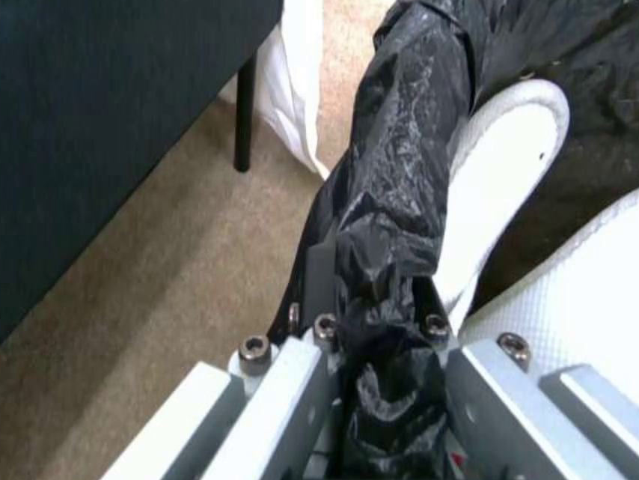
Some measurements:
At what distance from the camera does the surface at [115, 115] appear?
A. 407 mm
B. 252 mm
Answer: B.
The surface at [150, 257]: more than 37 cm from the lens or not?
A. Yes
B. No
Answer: A.
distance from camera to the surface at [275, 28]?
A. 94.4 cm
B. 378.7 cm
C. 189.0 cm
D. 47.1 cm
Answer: D.
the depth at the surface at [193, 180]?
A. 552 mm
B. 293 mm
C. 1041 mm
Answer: A.
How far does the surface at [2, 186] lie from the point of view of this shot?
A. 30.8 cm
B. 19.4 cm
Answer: B.
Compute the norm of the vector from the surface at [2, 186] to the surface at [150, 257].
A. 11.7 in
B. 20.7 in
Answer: A.
